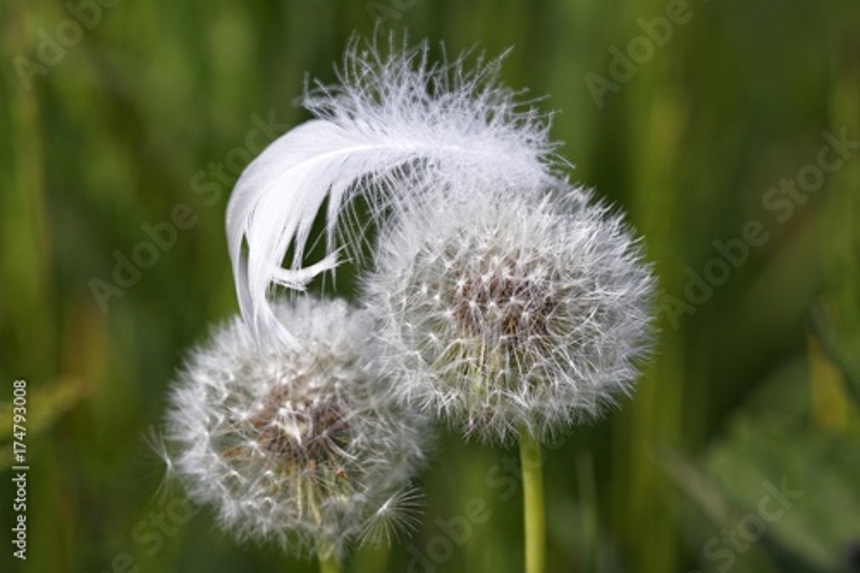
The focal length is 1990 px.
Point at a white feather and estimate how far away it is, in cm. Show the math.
Position in the image: (372, 160)
Edges: (231, 250), (503, 88)
Size in pixels = sqrt((503 - 231)**2 + (250 - 88)**2) = 317 px
Real size ~ 4.8 cm
Distance from the camera = focal length * real size / size in pixels = 1990 * 4.8 / 317 = 30.1 cm
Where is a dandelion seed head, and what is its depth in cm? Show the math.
Position in the image: (513, 310)
Edges: (368, 300), (647, 317)
Size in pixels = sqrt((647 - 368)**2 + (317 - 300)**2) = 280 px
Real size ~ 4.2 cm
Distance from the camera = focal length * real size / size in pixels = 1990 * 4.2 / 280 = 29.9 cm
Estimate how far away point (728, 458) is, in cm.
39.4
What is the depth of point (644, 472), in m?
0.417
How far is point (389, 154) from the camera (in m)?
0.295
